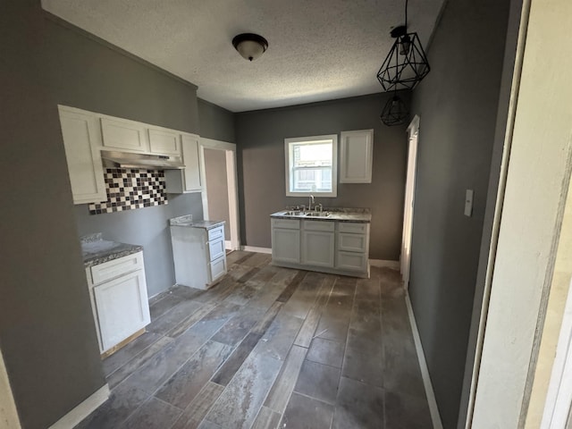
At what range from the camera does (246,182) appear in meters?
4.51

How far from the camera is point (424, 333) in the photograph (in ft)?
5.83

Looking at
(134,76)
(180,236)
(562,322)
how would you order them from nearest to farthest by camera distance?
(562,322)
(134,76)
(180,236)

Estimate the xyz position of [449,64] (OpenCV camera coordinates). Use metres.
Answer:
(1.05, -0.97, 1.47)

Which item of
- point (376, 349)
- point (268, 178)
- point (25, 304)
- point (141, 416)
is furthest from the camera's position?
point (268, 178)

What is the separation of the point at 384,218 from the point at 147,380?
11.6ft

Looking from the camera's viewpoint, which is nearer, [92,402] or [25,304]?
[25,304]

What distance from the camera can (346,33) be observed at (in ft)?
6.56

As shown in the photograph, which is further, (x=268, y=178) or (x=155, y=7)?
(x=268, y=178)

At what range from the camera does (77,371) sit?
140 centimetres

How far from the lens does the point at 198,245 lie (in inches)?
117

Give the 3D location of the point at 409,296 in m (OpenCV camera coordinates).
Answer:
(1.41, 0.93, 2.58)

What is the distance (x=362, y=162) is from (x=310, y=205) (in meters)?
1.13

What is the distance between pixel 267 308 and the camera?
2600 millimetres

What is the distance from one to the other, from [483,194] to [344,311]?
2001mm

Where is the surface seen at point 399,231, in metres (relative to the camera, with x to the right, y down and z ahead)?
(1.82, 0.27, 3.64)

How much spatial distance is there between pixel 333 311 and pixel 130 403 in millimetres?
1880

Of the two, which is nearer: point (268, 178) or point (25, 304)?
point (25, 304)

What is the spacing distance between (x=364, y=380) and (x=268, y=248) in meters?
3.06

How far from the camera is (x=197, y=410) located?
147cm

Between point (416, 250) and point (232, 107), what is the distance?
365 cm

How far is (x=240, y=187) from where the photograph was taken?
14.9 ft

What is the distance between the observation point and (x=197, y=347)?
202cm
